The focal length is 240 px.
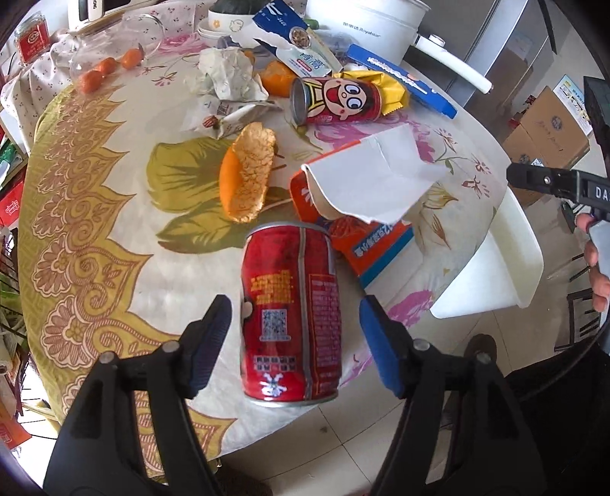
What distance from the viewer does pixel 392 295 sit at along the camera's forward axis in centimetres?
15.6

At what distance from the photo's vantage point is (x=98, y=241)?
0.135 metres

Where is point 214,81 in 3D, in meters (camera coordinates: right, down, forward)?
(-0.080, -0.159, 0.186)

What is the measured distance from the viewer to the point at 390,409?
1.271 ft

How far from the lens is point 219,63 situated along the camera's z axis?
17.1cm

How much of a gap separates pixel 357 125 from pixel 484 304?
38.7 centimetres

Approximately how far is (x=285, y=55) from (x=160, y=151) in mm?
171

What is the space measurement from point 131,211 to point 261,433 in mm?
183

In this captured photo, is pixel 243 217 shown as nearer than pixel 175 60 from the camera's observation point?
Yes

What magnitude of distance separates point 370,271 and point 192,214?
13.1 cm

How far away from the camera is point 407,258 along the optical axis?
17.2 cm

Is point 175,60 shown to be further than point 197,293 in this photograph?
Yes

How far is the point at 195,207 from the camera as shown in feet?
0.531

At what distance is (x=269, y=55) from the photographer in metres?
0.239

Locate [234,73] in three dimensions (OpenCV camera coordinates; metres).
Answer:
(-0.060, -0.165, 0.184)

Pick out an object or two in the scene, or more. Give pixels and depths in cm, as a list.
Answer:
- orange peel (248, 179): 15.3 cm
- red cartoon-face can (339, 101): 18.8 cm
- red drink can (292, 317): 9.3 cm
- yellow wrapper (385, 84): 20.3 cm
- orange snack carton (381, 248): 15.4 cm

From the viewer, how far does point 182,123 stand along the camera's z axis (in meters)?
0.197
